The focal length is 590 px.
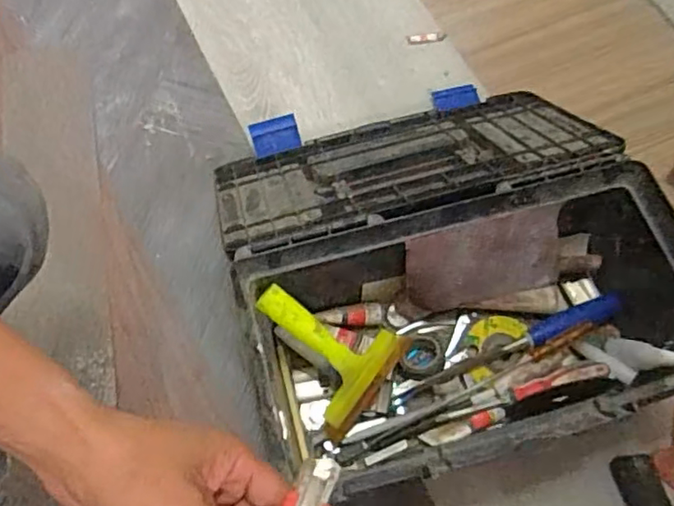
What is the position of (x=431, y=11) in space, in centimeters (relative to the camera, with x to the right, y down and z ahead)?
(13.4, -34.1, 83.5)

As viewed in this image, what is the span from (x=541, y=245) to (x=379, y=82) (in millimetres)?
322

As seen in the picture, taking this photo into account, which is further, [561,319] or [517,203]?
[561,319]

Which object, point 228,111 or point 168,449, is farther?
point 228,111

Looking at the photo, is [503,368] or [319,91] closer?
[503,368]

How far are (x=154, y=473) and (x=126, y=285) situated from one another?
0.38 metres

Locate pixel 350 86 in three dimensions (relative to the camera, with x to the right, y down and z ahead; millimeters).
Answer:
(18, -216, 769)

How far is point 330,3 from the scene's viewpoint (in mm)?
826

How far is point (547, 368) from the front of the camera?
1.903 ft

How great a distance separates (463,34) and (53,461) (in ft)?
2.38

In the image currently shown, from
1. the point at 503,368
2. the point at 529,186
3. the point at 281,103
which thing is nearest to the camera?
the point at 529,186

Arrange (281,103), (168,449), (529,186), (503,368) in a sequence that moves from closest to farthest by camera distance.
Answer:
(168,449)
(529,186)
(503,368)
(281,103)

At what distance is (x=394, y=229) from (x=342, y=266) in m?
0.06

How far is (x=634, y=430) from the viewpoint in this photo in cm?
58.2

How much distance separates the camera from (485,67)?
78.5cm

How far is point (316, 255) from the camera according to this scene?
20.49 inches

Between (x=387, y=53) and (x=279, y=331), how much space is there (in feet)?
1.35

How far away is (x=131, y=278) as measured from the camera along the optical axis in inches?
25.87

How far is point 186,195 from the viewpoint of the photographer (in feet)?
2.27

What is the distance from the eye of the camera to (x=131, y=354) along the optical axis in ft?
2.05

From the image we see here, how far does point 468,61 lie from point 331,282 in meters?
0.41

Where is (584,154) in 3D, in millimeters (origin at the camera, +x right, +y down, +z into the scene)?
(234, -94, 561)

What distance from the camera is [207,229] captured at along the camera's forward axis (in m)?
0.67
